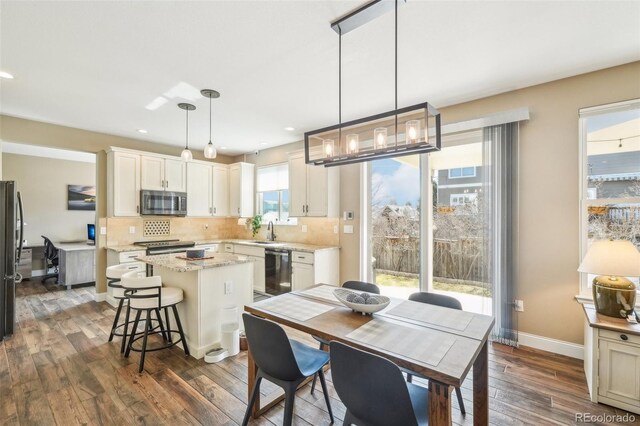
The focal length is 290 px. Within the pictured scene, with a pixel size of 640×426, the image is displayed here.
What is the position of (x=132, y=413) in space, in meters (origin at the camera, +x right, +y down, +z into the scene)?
(-1.34, 1.43, 2.10)

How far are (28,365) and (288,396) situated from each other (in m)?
2.77

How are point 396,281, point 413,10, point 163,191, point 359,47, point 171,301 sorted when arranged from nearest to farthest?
point 413,10, point 359,47, point 171,301, point 396,281, point 163,191

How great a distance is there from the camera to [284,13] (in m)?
1.97

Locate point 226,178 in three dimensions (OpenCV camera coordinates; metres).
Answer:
(-1.96, -0.72, 6.16)

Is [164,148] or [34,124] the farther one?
[164,148]

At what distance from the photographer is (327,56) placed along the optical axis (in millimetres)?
2506

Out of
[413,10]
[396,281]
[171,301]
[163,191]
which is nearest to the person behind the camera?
[413,10]

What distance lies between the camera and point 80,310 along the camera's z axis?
171 inches

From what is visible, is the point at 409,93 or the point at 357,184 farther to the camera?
the point at 357,184

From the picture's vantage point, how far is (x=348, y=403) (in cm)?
142

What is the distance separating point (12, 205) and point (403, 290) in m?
4.81

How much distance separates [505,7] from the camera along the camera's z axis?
6.28 feet

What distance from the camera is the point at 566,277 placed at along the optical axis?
285cm

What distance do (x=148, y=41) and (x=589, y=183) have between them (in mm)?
4036

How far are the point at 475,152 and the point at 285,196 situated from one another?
3.36 meters

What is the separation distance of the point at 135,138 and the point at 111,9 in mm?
3677

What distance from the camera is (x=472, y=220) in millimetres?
3430

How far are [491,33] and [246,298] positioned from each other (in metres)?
3.34

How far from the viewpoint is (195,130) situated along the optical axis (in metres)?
4.62

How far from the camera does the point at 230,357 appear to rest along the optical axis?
2939mm

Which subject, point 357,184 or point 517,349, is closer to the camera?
point 517,349

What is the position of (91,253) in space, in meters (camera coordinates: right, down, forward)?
(-4.56, 0.81, 5.88)
